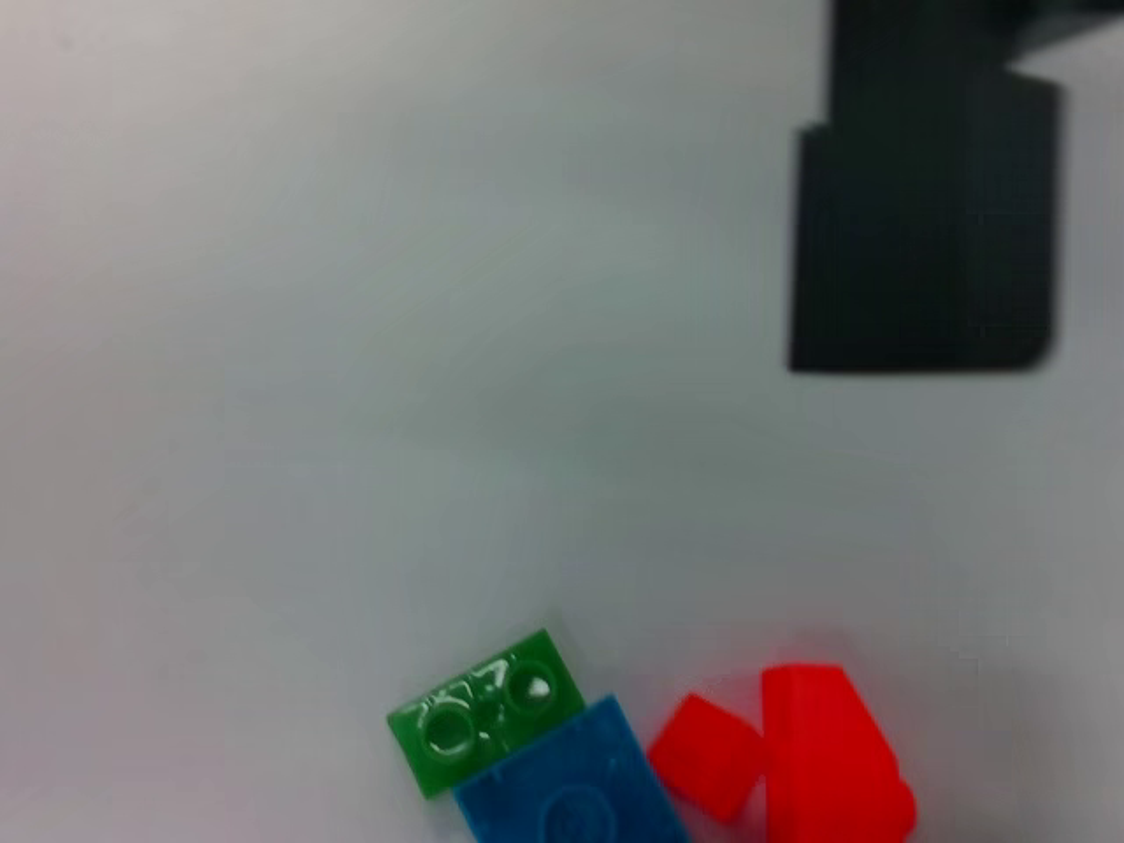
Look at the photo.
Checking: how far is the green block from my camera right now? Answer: 0.187 meters
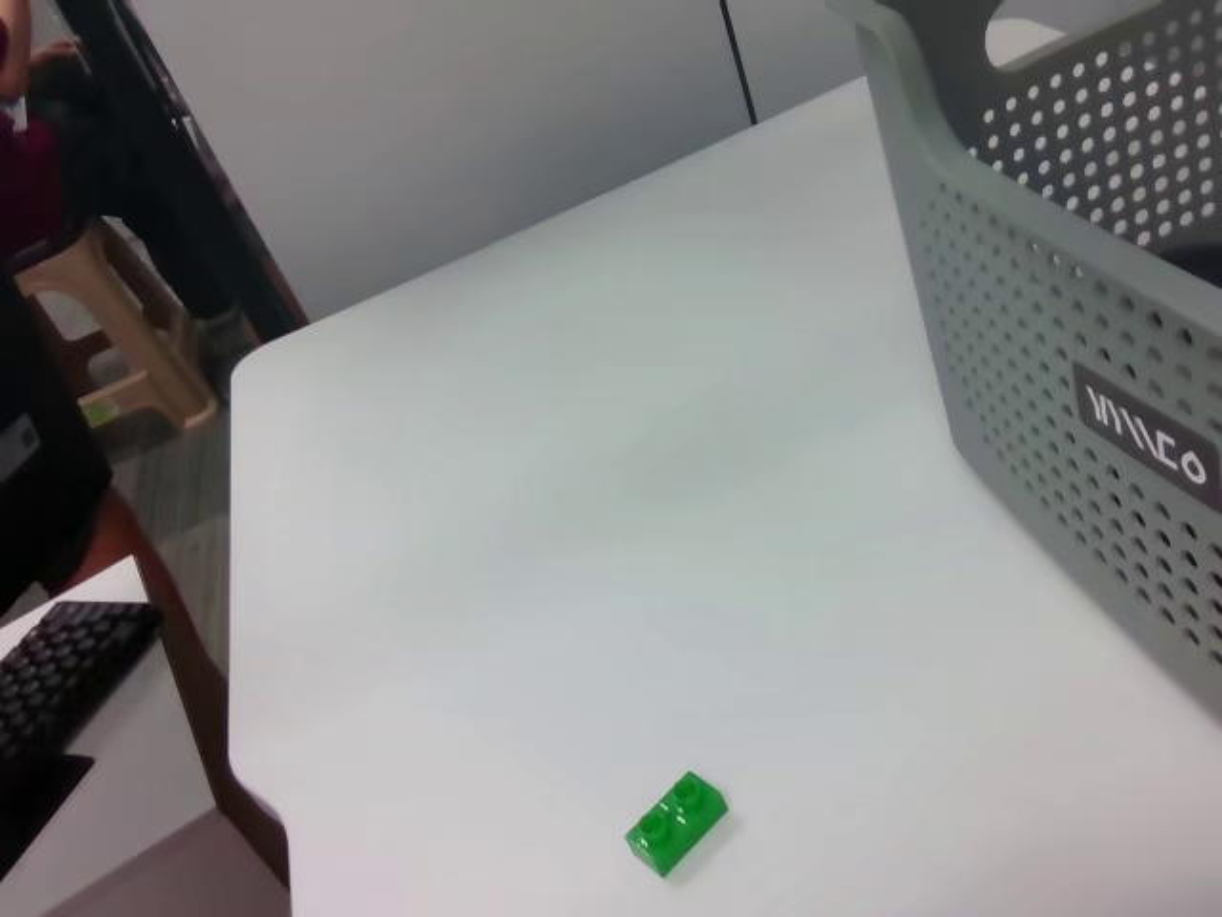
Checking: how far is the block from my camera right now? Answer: 0.376 meters
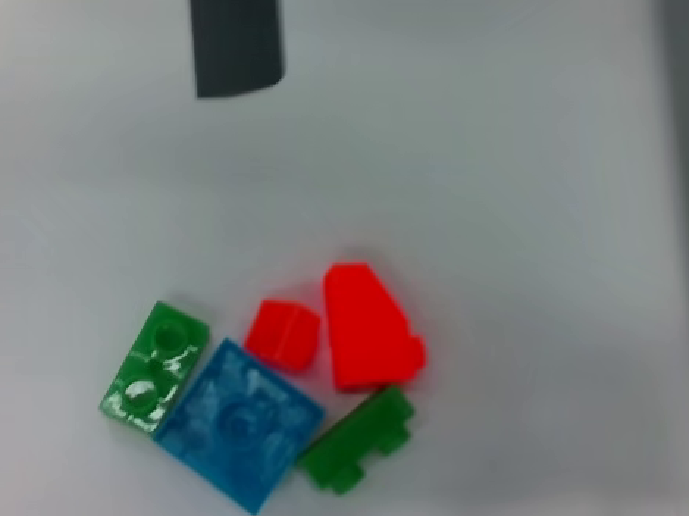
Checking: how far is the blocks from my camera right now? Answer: 0.228 meters
